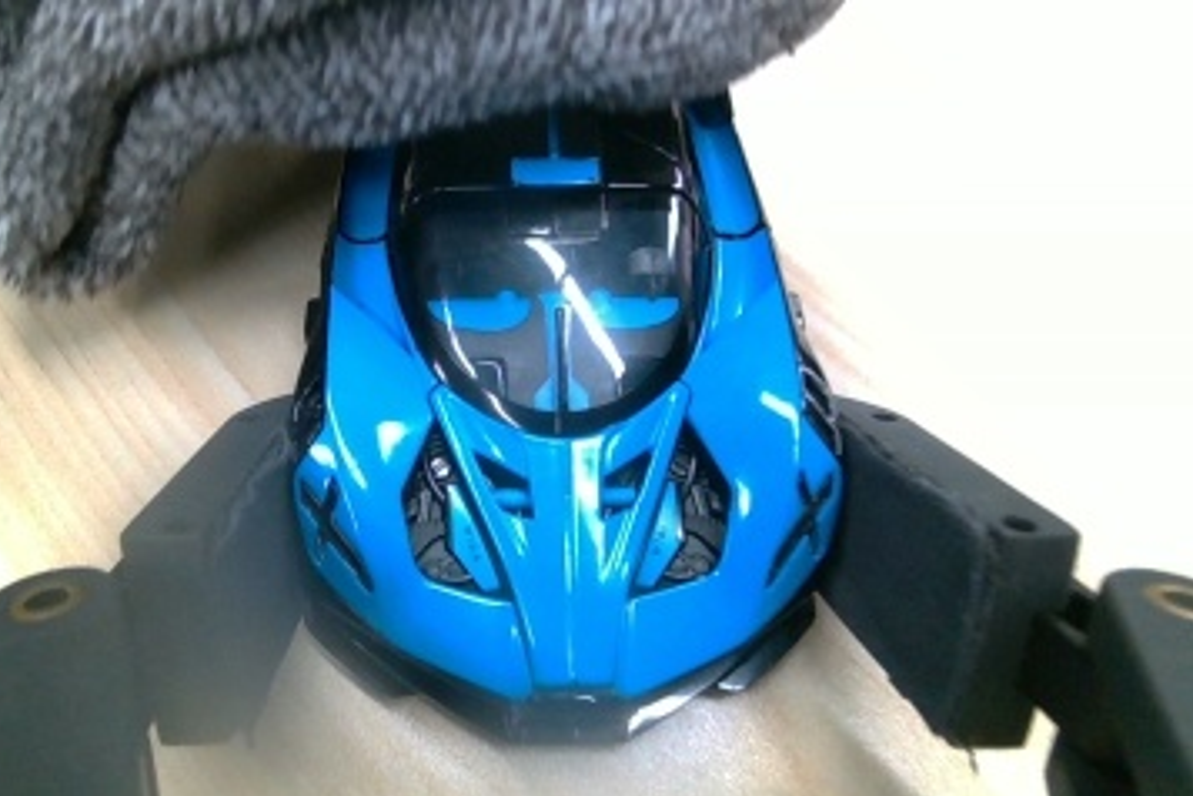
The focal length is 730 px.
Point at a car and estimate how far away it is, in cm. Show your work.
Pixel: (566, 436)
Edge pixels: (295, 459), (829, 393)
Span in the image = sqrt((829 - 295)**2 + (459 - 393)**2) = 538 px
Actual span ~ 5.9 cm
Distance from the camera = focal length * actual span / span in the image = 730 * 5.9 / 538 = 8.0 cm
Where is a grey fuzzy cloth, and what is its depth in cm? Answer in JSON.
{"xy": [101, 88], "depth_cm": 9.0}
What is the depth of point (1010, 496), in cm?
6.6
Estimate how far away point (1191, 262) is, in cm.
13.1
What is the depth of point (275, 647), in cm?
7.8
